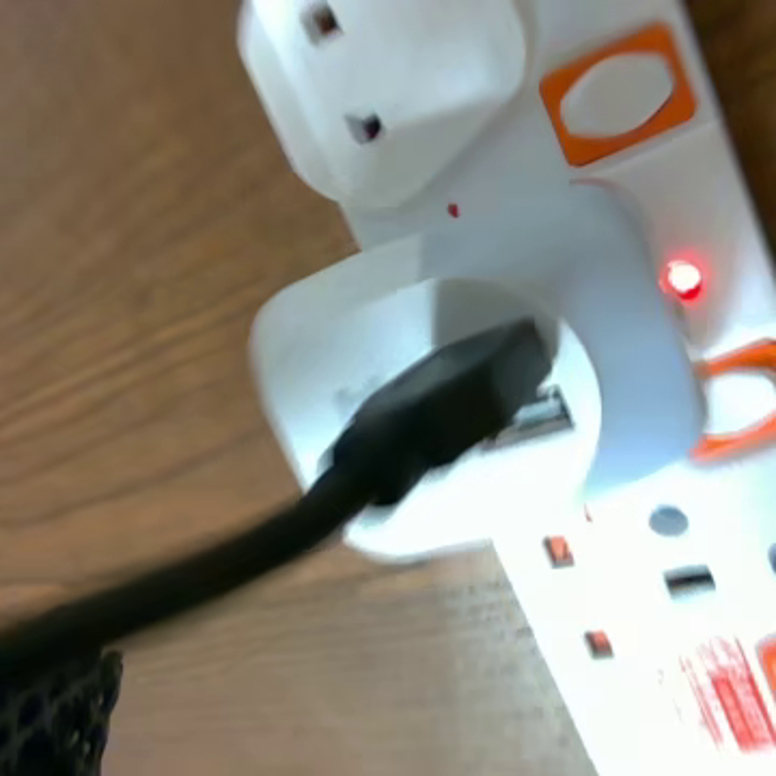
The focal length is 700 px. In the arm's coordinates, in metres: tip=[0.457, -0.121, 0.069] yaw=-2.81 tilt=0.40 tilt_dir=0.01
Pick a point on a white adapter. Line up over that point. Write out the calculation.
White adapter: at (384, 76)
Spot straight below the gripper: (544, 448)
Gap right in the image ≈ -0.023 m
Gap up in the image ≈ 0.075 m
Image right, in the arm's axes = (cos(yaw), sin(yaw)) = (cos(-2.81), sin(-2.81)) = (-0.946, -0.326)
Image up, in the arm's axes = (-sin(yaw), cos(yaw)) = (0.326, -0.946)
Move = gap right × image right + gap up × image up = -0.023 × (-0.946, -0.326) + 0.075 × (0.326, -0.946) = (0.046, -0.063) m
Goal = tip + move = (0.457, -0.121) + (0.046, -0.063) = (0.503, -0.184) m
Distance to move = √(0.046² + (-0.063)²) = 0.078 m
Lined up before moving (within 0.02 m)? 0.078 ≥ 0.02, so no
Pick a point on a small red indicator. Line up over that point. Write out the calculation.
Small red indicator: at (693, 283)
Spot straight below the gripper: (544, 448)
Gap right in the image ≈ 0.028 m
Gap up in the image ≈ 0.043 m
Image right, in the arm's axes = (cos(yaw), sin(yaw)) = (cos(-2.81), sin(-2.81)) = (-0.946, -0.326)
Image up, in the arm's axes = (-sin(yaw), cos(yaw)) = (0.326, -0.946)
Move = gap right × image right + gap up × image up = 0.028 × (-0.946, -0.326) + 0.043 × (0.326, -0.946) = (-0.012, -0.050) m
Goal = tip + move = (0.457, -0.121) + (-0.012, -0.050) = (0.445, -0.171) m
Distance to move = √((-0.012)² + (-0.050)²) = 0.051 m
Lined up before moving (within 0.02 m)? 0.051 ≥ 0.02, so no
